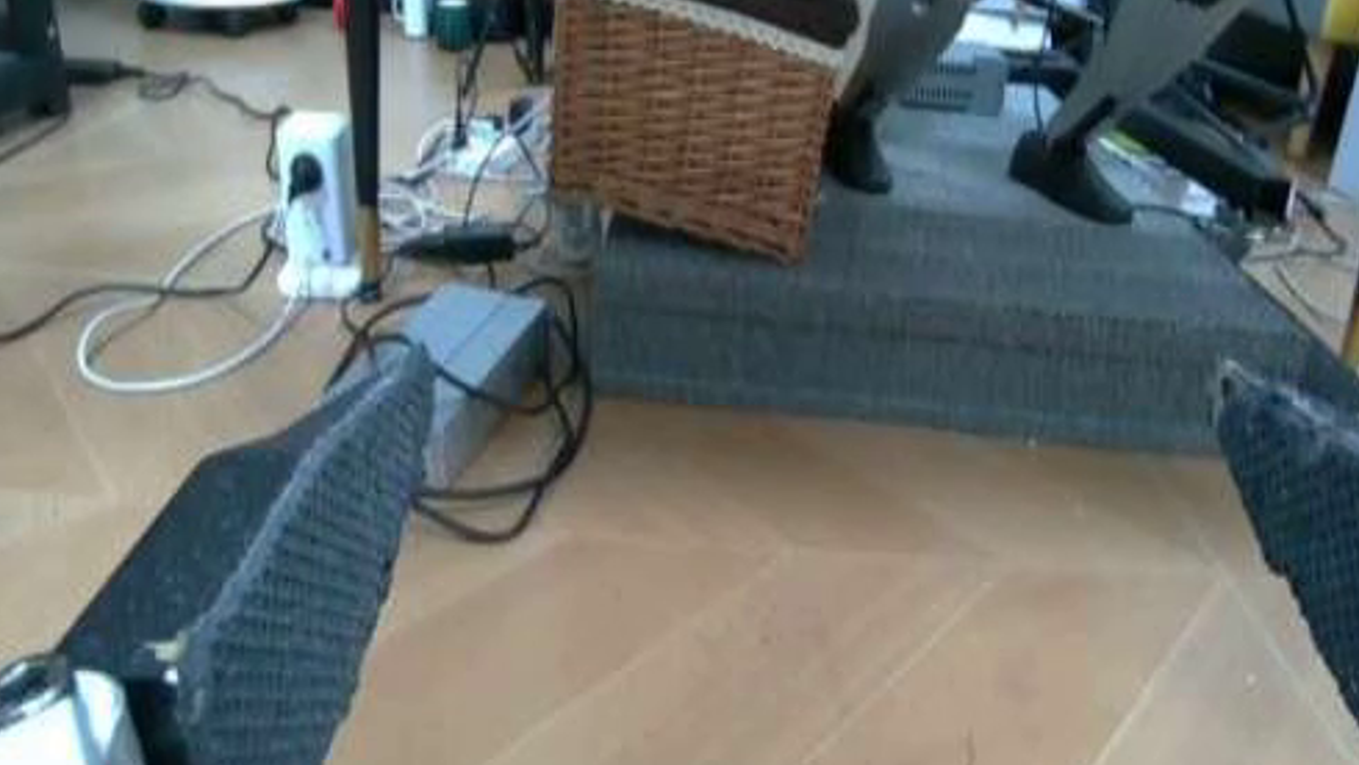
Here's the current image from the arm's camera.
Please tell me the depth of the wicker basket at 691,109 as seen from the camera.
0.945 meters

